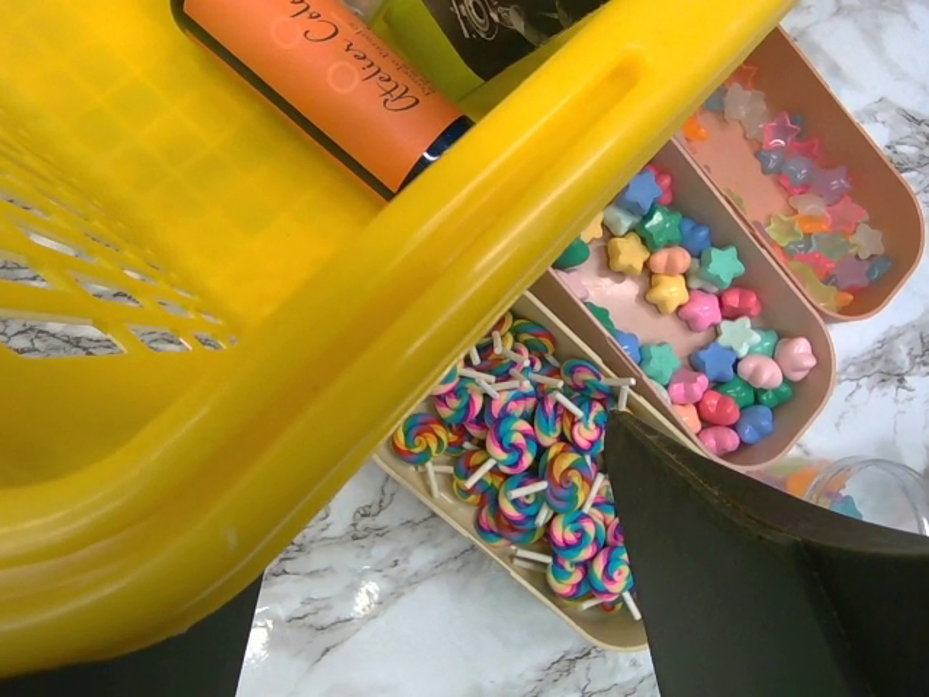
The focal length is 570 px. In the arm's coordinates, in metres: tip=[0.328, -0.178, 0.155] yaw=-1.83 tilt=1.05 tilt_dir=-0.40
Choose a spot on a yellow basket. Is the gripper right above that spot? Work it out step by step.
Yellow basket: pixel (163, 490)
Spot straight below the gripper: (392, 435)
Offset right in the image ~ -0.042 m
Offset up in the image ~ -0.008 m
Image right, in the arm's axes = (cos(yaw), sin(yaw)) = (cos(-1.83), sin(-1.83)) = (-0.256, -0.967)
Image up, in the arm's axes = (-sin(yaw), cos(yaw)) = (0.967, -0.256)
Move = offset right * image right + offset up * image up = -0.042 * (-0.256, -0.967) + (-0.008) * (0.967, -0.256) = (0.003, 0.043) m
New position = tip + move = (0.328, -0.178) + (0.003, 0.043) = (0.331, -0.135) m
Distance to move = sqrt(0.003**2 + 0.043**2) = 0.043 m
Lined up (within 0.02 m)? 0.043 >= 0.02, so no
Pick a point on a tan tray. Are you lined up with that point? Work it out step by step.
Tan tray: pixel (614, 630)
Spot straight below the gripper: (392, 435)
Offset right in the image ~ 0.104 m
Offset up in the image ~ -0.090 m
Image right, in the arm's axes = (cos(yaw), sin(yaw)) = (cos(-1.83), sin(-1.83)) = (-0.256, -0.967)
Image up, in the arm's axes = (-sin(yaw), cos(yaw)) = (0.967, -0.256)
Move = offset right * image right + offset up * image up = 0.104 * (-0.256, -0.967) + (-0.090) * (0.967, -0.256) = (-0.114, -0.078) m
New position = tip + move = (0.328, -0.178) + (-0.114, -0.078) = (0.214, -0.256) m
Distance to move = sqrt((-0.114)**2 + (-0.078)**2) = 0.138 m
Lined up (within 0.02 m)? 0.138 >= 0.02, so no
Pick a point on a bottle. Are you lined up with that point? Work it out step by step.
Bottle: pixel (308, 54)
Spot straight below the gripper: (392, 435)
Offset right in the image ~ -0.042 m
Offset up in the image ~ 0.152 m
Image right, in the arm's axes = (cos(yaw), sin(yaw)) = (cos(-1.83), sin(-1.83)) = (-0.256, -0.967)
Image up, in the arm's axes = (-sin(yaw), cos(yaw)) = (0.967, -0.256)
Move = offset right * image right + offset up * image up = -0.042 * (-0.256, -0.967) + 0.152 * (0.967, -0.256) = (0.158, 0.002) m
New position = tip + move = (0.328, -0.178) + (0.158, 0.002) = (0.486, -0.176) m
Distance to move = sqrt(0.158**2 + 0.002**2) = 0.158 m
Lined up (within 0.02 m)? 0.158 >= 0.02, so no
